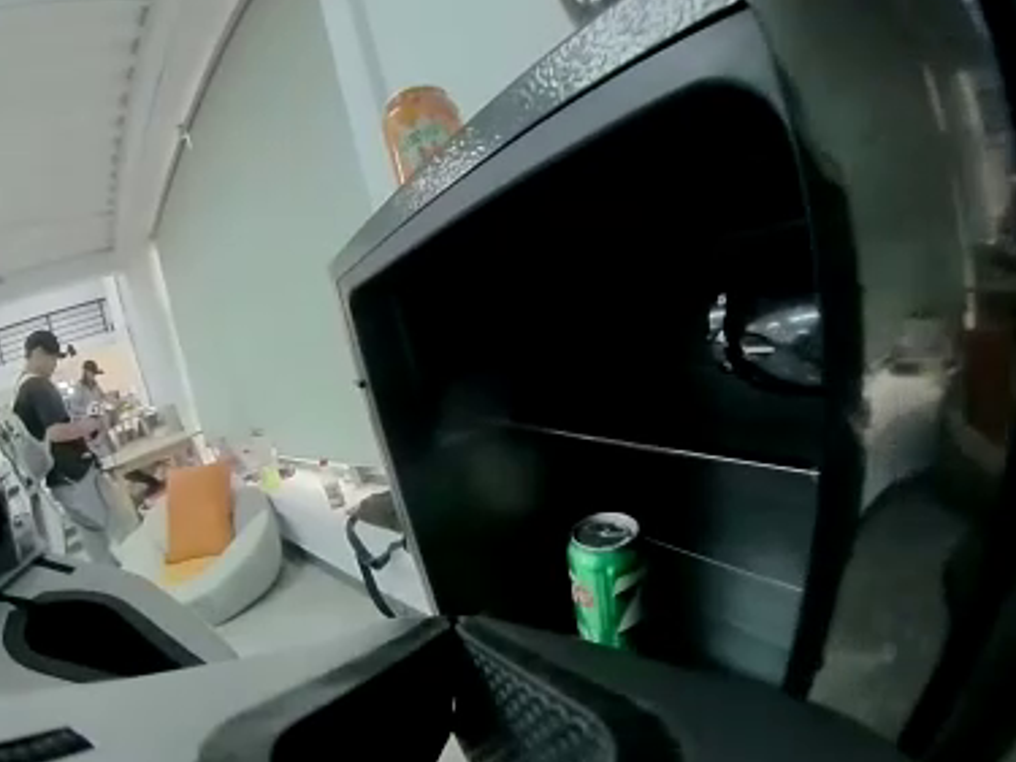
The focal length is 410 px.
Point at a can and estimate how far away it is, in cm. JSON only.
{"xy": [605, 573], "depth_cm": 29.9}
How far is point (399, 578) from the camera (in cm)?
130.5
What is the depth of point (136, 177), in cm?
225.4
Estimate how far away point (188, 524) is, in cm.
184.8
